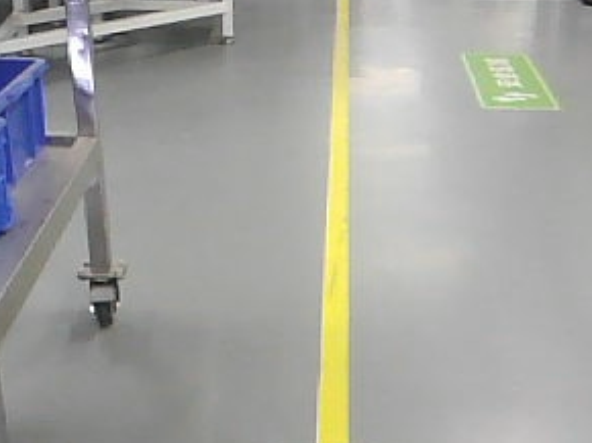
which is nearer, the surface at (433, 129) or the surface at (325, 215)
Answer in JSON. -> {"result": "surface at (325, 215)"}
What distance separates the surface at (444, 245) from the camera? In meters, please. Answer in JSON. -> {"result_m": 2.46}
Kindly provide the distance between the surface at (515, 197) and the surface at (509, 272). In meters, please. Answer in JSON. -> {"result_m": 0.47}
